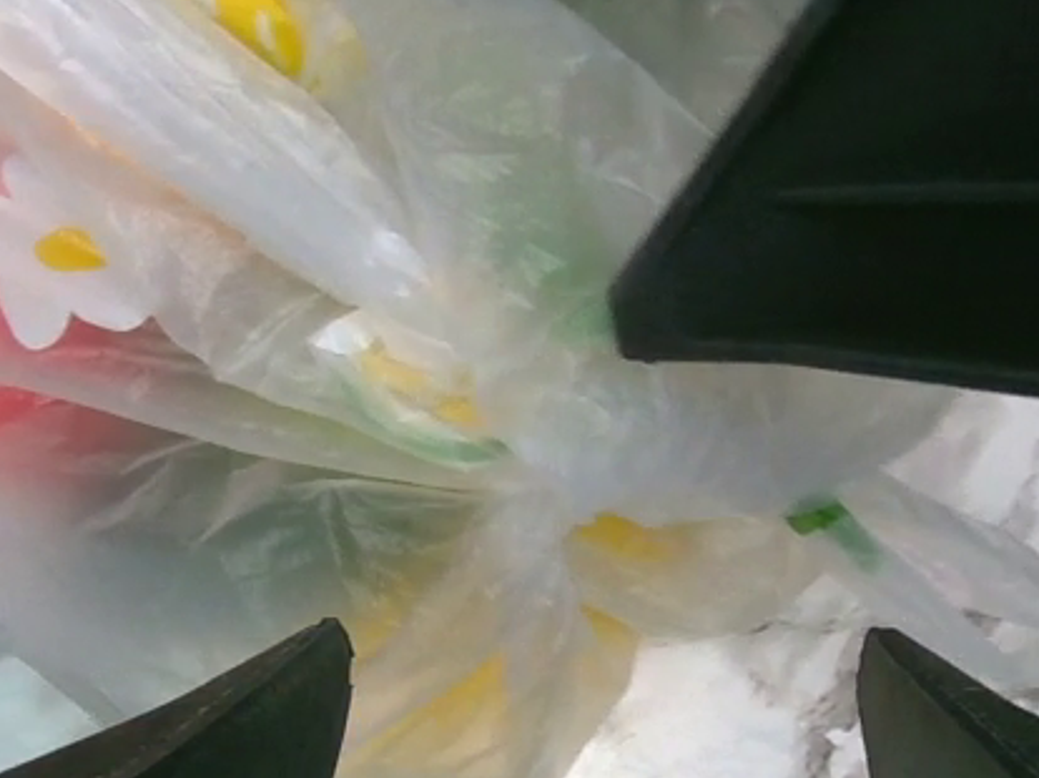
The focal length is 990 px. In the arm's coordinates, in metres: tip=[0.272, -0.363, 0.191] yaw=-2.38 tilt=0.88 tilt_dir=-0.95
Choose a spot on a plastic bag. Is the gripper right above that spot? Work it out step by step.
Plastic bag: pixel (227, 347)
Spot straight below the gripper: (546, 590)
Error right in the image ≈ -0.065 m
Error up in the image ≈ 0.054 m
Image right, in the arm's axes = (cos(yaw), sin(yaw)) = (cos(-2.38), sin(-2.38)) = (-0.724, -0.690)
Image up, in the arm's axes = (-sin(yaw), cos(yaw)) = (0.690, -0.724)
Move = error right * image right + error up * image up = -0.065 * (-0.724, -0.690) + 0.054 * (0.690, -0.724) = (0.084, 0.006) m
Goal = tip + move = (0.272, -0.363) + (0.084, 0.006) = (0.356, -0.357) m
Distance to move = sqrt(0.084^2 + 0.006^2) = 0.084 m
Lined up (within 0.02 m)? 0.084 >= 0.02, so no
